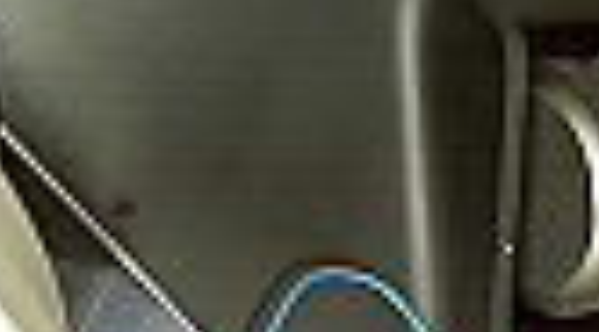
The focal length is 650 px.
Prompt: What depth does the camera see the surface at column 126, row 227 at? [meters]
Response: It's about 0.279 meters away.

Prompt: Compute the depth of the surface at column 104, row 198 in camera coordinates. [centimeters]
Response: About 27.6 centimeters from the camera.

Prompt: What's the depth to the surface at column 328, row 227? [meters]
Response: It's about 0.312 meters away.

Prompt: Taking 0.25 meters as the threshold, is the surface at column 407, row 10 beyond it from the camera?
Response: Yep

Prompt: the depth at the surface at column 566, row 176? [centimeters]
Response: About 28.4 centimeters.

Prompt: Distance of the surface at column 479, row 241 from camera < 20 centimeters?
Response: Nope

